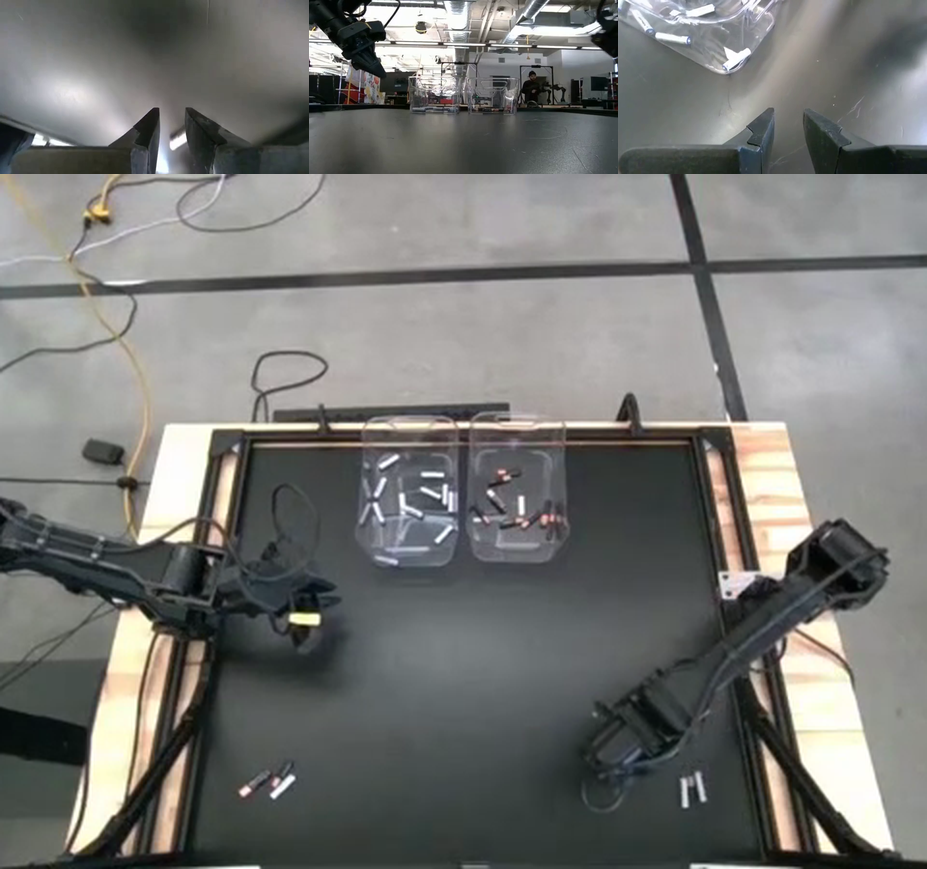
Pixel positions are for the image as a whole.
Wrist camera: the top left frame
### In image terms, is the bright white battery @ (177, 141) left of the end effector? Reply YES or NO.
NO

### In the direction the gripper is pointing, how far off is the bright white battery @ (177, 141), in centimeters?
7.0 centimeters

